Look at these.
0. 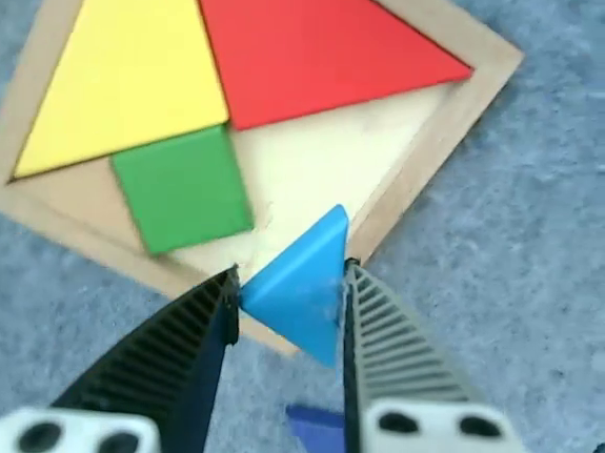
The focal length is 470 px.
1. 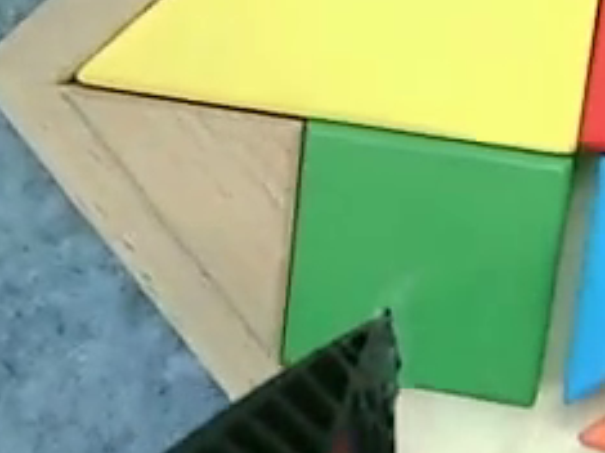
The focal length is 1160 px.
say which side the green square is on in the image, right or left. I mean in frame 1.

Right.

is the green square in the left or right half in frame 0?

Left.

